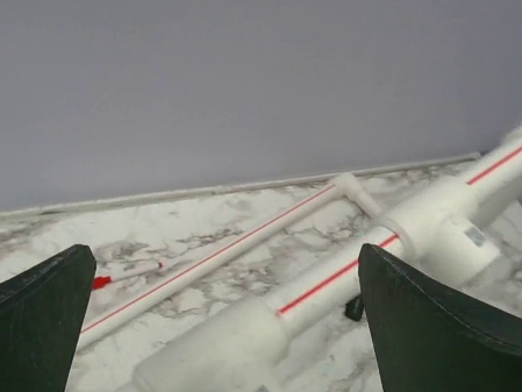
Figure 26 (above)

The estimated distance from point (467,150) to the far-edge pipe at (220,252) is 22 inches.
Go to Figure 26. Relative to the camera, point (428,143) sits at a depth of 33 inches.
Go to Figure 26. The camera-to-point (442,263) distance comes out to 10 inches.
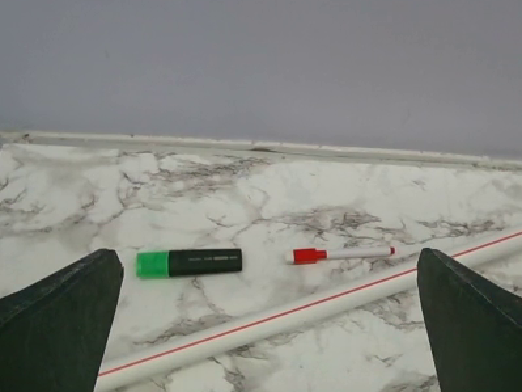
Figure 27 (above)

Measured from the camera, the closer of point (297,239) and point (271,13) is point (271,13).
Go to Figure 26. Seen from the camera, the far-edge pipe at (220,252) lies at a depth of 26 inches.
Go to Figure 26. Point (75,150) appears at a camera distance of 24 inches.
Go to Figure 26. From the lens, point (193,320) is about 24 inches away.
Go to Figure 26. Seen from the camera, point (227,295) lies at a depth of 25 inches.
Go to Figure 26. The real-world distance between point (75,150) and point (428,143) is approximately 24 inches.
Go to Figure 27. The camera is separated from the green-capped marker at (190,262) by 20 inches.
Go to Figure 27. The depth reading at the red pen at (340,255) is 21 inches.
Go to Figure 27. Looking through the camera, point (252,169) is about 23 inches away.
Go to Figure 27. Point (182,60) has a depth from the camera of 20 inches.
